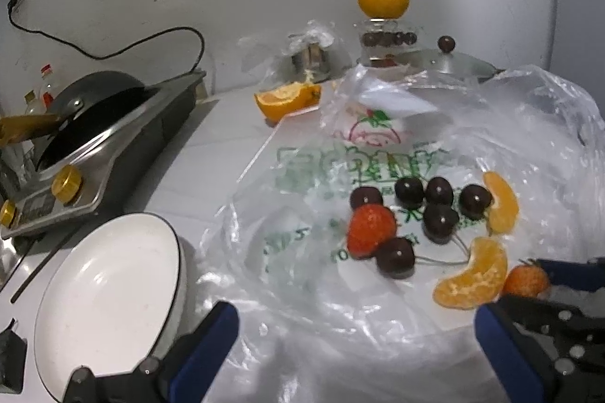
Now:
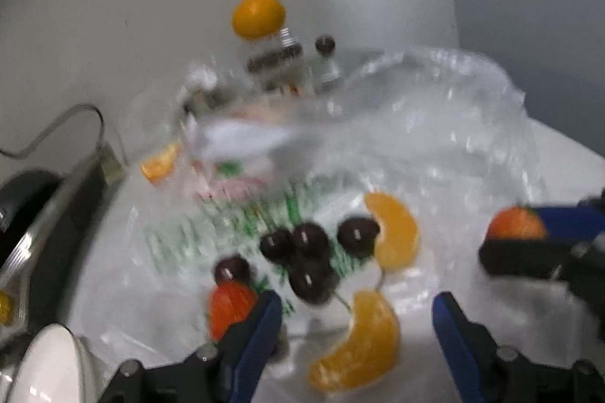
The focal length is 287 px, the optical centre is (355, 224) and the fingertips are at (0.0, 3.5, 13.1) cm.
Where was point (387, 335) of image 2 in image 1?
[504, 269]
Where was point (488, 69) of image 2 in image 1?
[586, 99]
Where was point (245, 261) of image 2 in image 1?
[381, 196]
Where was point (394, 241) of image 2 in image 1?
[503, 211]
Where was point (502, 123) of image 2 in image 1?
[589, 141]
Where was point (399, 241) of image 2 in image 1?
[507, 212]
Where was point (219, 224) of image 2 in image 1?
[345, 163]
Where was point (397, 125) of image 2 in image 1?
[516, 126]
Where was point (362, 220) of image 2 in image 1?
[482, 190]
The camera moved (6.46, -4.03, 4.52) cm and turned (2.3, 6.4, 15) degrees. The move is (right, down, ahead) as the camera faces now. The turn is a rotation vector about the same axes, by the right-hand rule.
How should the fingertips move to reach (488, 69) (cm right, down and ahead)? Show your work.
Same point in image 1: (586, 99)
Lens distortion: too large to triangulate
Depth ≈ 13.8 cm
Right of the camera ≈ 7.9 cm
Down from the camera ≈ -9.2 cm
From the fingertips = (right, down, depth) − fingertips = (7.9, -9.2, 13.8) − (0.0, 3.5, 13.1) = (7.9, -12.7, 0.7) cm
Between the fingers? no
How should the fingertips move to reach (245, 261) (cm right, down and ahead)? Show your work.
Same point in image 1: (381, 196)
Lens distortion: small
Corrected for the turn = (381, 196) rotated by (-2.3, -6.4, -15) degrees = (343, 206)
Parallax in x = 343 − 245 = 98 px
Pixels from centre = 343 − 355 = -12 px
Depth = (focal length × move right − pixels from centre × move ahead) / parallax = (287 × 6.46 − (-12) × 4.52) / 98 = (1854.02 − (-54.24)) / 98 = 1908.26 / 98 = 19.5 cm
Right of the camera ≈ -7.8 cm
Down from the camera ≈ 2.6 cm
From the fingertips = (right, down, depth) − fingertips = (-7.8, 2.6, 19.5) − (0.0, 3.5, 13.1) = (-7.8, -0.9, 6.4) cm
Between the fingers? no
